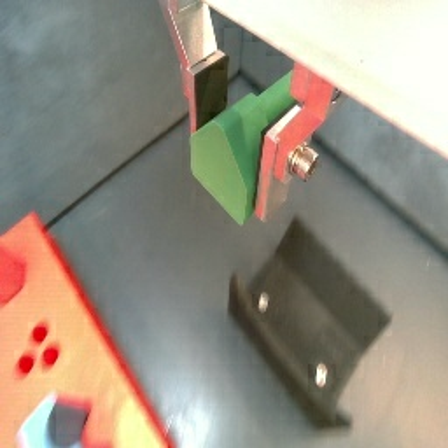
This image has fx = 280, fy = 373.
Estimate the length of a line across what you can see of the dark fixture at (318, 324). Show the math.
Actual size ~ 10.8 cm
Opposite edges: (273, 367), (360, 285)
Apparent size = sqrt((360 - 273)**2 + (367 - 285)**2) = 120 px
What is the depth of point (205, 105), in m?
0.15
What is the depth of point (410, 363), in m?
0.28
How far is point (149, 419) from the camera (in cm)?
21.8
